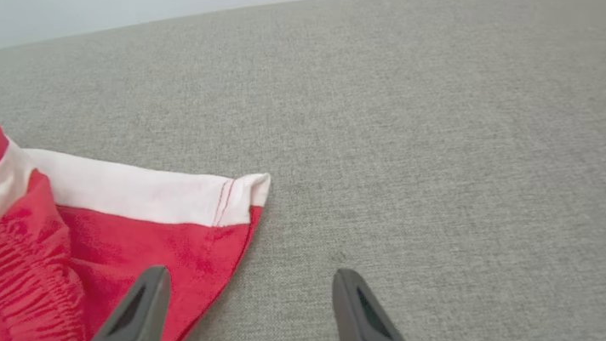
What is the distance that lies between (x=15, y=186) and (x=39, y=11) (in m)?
0.501

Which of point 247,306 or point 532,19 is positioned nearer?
point 247,306

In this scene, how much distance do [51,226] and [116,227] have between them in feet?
0.092

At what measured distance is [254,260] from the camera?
159mm

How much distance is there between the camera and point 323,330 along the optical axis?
140 millimetres

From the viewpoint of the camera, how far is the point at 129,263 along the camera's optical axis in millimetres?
150

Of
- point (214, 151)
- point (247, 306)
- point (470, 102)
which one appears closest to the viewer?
point (247, 306)

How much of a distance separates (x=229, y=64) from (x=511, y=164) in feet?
0.564

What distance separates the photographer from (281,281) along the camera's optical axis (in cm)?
15.3

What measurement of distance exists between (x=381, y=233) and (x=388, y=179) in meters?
0.030

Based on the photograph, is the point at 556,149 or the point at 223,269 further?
the point at 556,149

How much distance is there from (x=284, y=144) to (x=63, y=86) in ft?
0.545

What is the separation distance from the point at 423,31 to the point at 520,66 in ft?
0.221

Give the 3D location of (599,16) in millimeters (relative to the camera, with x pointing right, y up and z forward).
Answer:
(201, 104, 316)

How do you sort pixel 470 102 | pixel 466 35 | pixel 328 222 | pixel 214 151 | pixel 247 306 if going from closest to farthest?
pixel 247 306
pixel 328 222
pixel 214 151
pixel 470 102
pixel 466 35

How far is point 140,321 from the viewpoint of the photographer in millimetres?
79

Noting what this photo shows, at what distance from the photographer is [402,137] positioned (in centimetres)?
21.1

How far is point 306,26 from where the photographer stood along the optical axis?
317 mm

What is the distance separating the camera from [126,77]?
10.57 inches

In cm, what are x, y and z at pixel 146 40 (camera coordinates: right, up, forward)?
(-12.0, 10.0, 32.2)

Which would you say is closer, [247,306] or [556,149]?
[247,306]

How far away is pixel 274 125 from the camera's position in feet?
0.720

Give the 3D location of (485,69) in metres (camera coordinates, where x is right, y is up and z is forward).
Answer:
(0.102, 0.057, 0.258)
